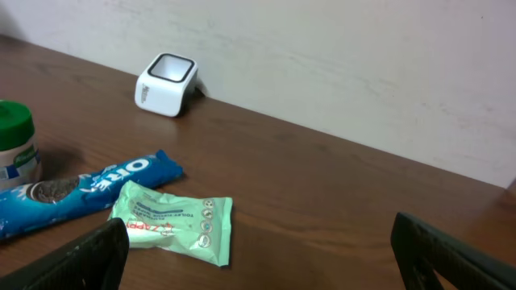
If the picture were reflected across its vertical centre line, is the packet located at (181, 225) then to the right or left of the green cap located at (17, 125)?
left

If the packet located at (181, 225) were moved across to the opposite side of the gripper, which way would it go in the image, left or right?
right

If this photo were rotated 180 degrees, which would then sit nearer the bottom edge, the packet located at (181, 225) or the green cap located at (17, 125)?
the green cap

